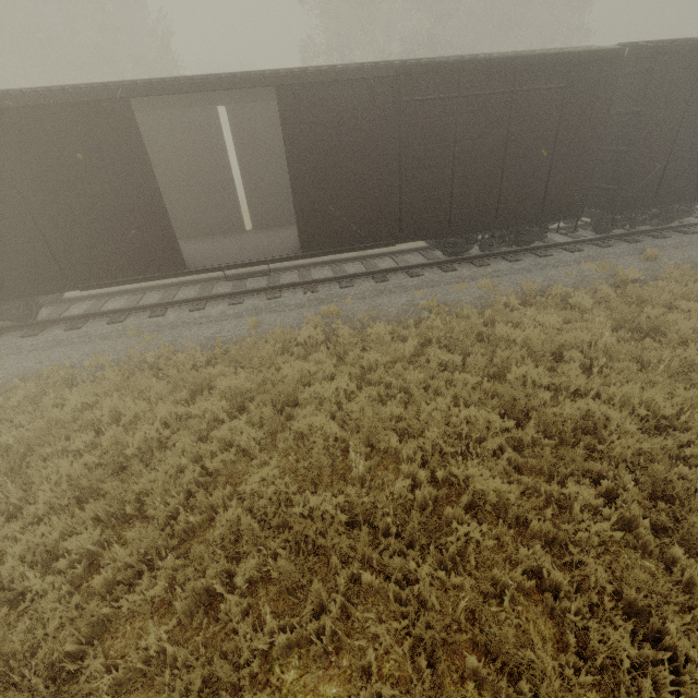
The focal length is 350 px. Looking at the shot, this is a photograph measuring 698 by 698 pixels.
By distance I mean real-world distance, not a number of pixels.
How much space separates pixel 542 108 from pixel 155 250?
9.59m

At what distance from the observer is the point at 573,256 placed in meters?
10.5

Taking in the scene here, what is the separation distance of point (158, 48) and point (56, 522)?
28256 millimetres

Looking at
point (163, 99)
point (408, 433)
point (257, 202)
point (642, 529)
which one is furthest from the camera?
point (257, 202)

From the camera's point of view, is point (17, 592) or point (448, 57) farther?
point (448, 57)

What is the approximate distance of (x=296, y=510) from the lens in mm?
4289

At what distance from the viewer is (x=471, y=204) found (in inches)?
354

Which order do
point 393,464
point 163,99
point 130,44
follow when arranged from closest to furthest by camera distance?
point 393,464
point 163,99
point 130,44

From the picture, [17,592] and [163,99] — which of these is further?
[163,99]

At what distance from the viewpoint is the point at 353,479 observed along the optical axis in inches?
202

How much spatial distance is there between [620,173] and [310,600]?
40.1 ft

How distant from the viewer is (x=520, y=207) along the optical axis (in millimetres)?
9305

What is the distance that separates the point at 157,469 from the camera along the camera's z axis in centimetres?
538

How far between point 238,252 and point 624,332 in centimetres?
918

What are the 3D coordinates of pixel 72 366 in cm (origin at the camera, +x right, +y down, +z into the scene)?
(-629, 41, 794)

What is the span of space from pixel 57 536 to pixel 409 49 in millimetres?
28172

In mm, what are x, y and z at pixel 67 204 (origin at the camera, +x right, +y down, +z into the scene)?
(-5860, -3004, 7254)

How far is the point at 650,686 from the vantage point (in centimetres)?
296

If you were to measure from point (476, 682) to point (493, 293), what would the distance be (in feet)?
25.8

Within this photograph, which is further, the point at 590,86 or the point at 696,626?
the point at 590,86

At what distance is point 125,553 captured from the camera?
428 centimetres

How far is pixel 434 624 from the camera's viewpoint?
3232mm

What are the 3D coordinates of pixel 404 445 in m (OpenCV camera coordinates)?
(0.87, 1.53, 5.52)
